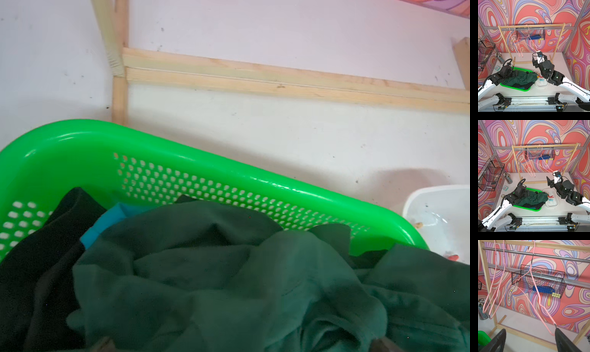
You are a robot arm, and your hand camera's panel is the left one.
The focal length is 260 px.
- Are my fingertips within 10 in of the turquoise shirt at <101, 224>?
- yes
